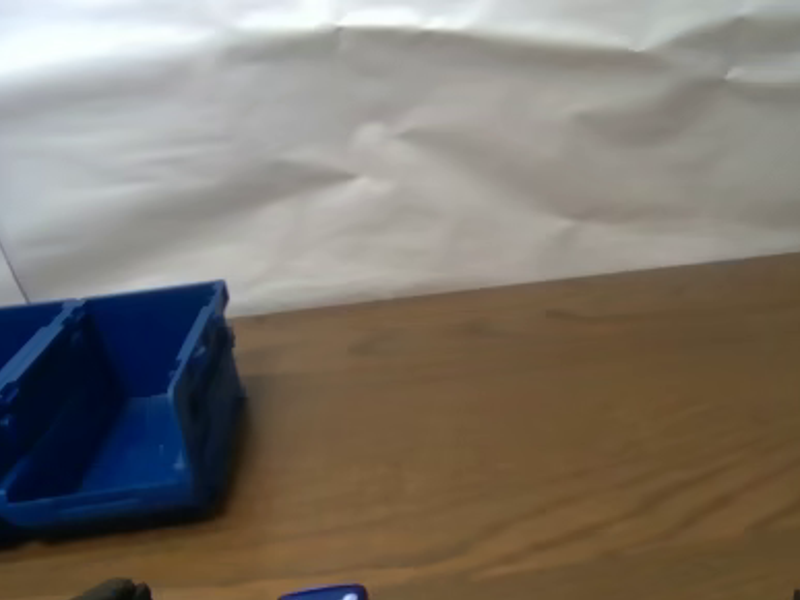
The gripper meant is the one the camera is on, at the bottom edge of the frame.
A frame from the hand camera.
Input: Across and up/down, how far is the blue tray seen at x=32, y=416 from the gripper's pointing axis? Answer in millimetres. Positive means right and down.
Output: [-246, 118]
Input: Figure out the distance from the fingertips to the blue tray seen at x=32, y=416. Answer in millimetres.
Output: 359
